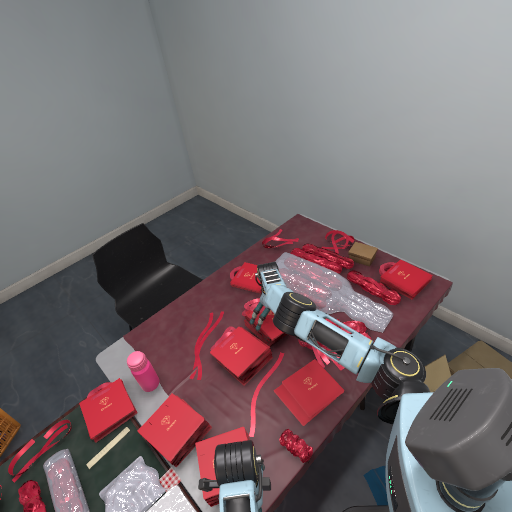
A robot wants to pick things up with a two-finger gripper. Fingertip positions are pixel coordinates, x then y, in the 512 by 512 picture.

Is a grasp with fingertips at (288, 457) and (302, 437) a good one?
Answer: Yes

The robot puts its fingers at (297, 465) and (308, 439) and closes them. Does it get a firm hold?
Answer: Yes

